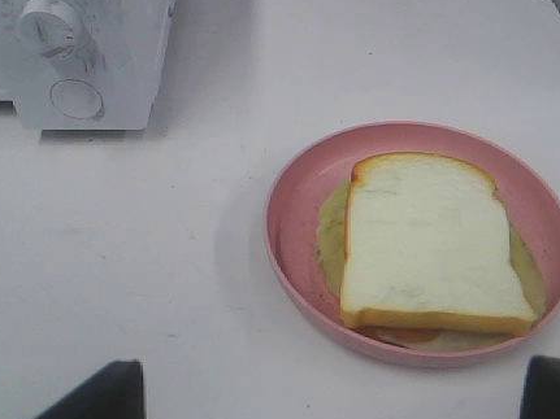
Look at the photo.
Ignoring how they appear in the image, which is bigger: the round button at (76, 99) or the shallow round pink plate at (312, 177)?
The shallow round pink plate.
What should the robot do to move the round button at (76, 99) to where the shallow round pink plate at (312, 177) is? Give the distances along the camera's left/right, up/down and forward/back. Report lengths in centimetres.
Right 17.3 cm / down 5.6 cm / forward 0.6 cm.
